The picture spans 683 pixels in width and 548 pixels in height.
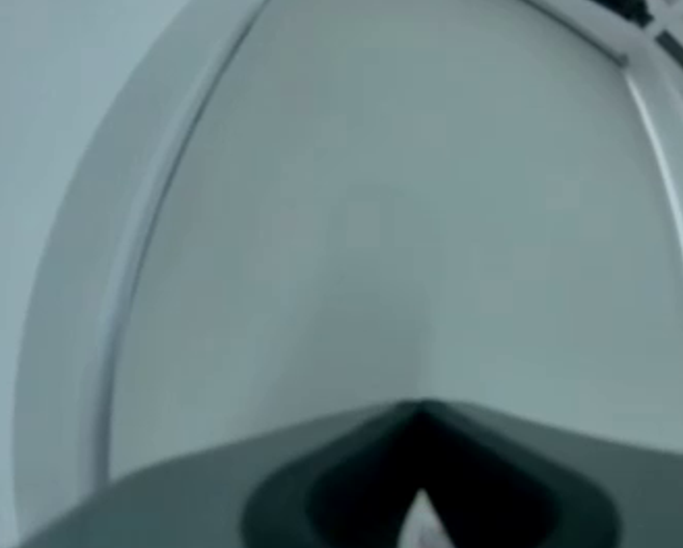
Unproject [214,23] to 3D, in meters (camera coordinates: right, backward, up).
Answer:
(-0.246, -0.456, 0.427)

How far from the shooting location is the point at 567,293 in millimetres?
525

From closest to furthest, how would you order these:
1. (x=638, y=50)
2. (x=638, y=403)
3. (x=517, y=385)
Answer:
1. (x=517, y=385)
2. (x=638, y=403)
3. (x=638, y=50)

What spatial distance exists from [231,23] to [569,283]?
0.866 m

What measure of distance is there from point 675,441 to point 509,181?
87.2 cm

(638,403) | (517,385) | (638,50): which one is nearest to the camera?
(517,385)

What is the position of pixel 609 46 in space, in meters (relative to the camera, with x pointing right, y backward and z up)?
(1.244, -0.925, 1.118)

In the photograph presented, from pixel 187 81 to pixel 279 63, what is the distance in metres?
0.179

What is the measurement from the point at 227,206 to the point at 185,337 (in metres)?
0.188

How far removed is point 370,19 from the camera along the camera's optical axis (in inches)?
24.29

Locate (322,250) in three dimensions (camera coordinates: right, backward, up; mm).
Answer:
(-28, -461, 34)

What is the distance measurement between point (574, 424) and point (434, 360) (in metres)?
0.328

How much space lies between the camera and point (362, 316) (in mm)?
445

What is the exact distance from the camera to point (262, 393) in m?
0.400

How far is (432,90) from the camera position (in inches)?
23.20

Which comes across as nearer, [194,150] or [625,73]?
[194,150]

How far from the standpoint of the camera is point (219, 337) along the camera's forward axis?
0.410 m

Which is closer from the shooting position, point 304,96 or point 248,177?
point 248,177

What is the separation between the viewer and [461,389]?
441 millimetres

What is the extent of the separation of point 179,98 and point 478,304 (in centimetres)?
58.7

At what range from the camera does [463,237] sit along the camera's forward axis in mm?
510

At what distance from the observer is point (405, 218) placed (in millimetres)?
497

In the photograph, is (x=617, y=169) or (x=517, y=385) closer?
(x=517, y=385)
